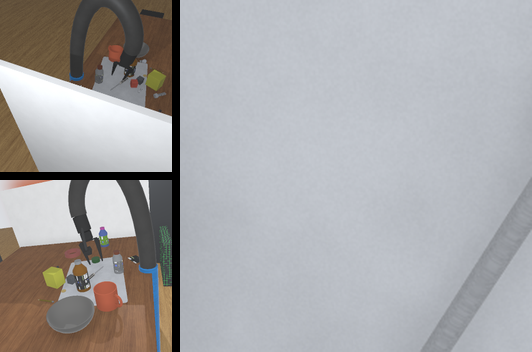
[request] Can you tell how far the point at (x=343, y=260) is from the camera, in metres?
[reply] 0.157
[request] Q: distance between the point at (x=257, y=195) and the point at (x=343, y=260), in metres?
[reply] 0.025
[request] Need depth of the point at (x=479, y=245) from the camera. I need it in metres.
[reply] 0.147
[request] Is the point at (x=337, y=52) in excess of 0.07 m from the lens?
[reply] yes
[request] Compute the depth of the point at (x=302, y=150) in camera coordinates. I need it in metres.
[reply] 0.153
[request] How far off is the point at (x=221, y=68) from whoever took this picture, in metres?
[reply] 0.153
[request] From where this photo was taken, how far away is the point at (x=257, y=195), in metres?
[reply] 0.159
